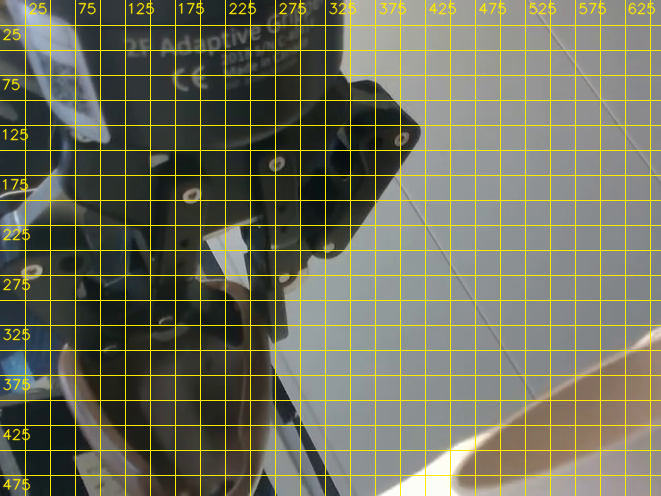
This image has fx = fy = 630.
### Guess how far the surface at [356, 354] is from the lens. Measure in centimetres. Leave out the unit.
118.7

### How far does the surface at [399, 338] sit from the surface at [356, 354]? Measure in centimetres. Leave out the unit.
8.6

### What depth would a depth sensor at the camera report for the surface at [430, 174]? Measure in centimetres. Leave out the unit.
122.4

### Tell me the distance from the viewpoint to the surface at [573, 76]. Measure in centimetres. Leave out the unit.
119.2

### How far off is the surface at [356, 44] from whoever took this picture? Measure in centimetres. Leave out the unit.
131.1

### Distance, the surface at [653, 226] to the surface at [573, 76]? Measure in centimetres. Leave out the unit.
31.3

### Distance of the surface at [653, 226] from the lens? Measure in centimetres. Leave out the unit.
111.1

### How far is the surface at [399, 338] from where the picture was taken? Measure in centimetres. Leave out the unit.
117.5

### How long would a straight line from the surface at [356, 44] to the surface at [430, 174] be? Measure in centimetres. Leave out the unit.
32.2

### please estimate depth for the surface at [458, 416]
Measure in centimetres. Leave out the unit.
112.2

